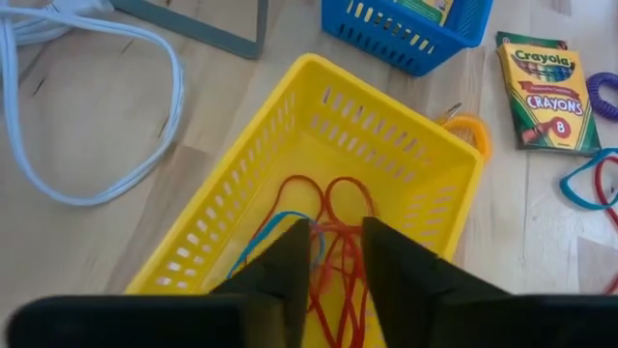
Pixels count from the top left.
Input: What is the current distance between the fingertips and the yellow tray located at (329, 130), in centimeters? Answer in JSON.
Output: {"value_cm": 10.6}
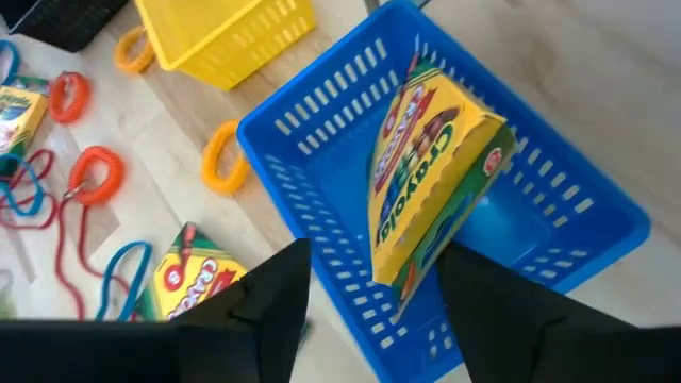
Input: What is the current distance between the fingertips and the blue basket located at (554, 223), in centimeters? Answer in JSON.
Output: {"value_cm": 11.4}
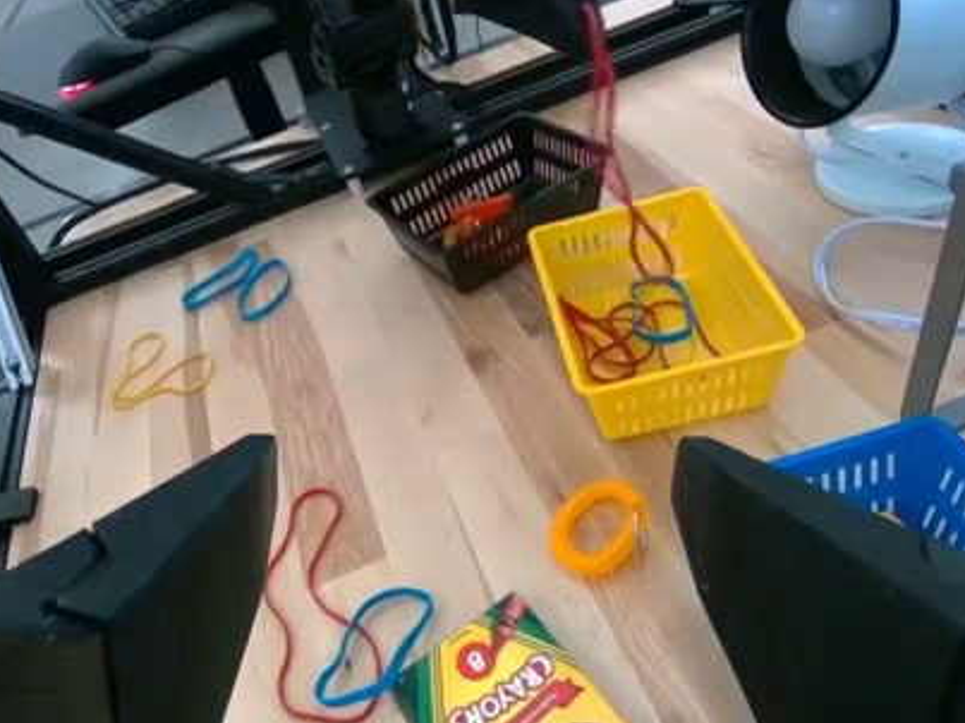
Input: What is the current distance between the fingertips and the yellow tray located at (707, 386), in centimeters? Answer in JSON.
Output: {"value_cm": 32.4}
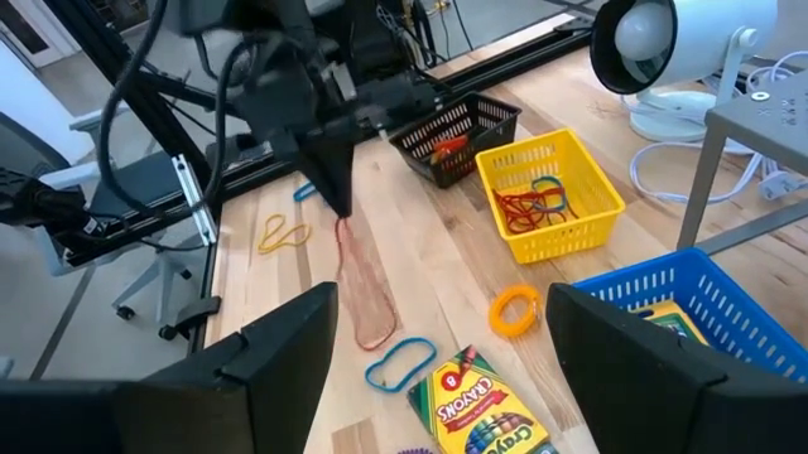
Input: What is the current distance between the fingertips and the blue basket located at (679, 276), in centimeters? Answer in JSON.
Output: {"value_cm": 29.9}
